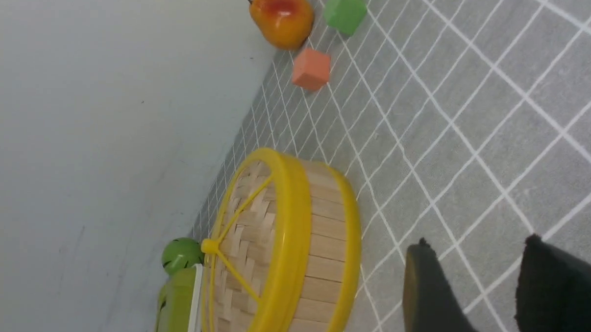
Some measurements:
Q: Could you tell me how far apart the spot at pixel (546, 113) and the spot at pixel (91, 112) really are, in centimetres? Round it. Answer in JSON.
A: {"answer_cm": 80}
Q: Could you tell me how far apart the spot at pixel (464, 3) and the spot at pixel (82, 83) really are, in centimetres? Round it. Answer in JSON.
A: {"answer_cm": 70}
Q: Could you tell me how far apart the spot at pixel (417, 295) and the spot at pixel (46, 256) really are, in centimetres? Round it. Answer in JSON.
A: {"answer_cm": 119}
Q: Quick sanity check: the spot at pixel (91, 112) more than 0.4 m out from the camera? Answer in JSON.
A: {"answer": true}
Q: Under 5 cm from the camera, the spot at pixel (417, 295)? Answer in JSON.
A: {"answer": false}
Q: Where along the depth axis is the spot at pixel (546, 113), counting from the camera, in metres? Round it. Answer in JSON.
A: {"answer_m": 0.27}
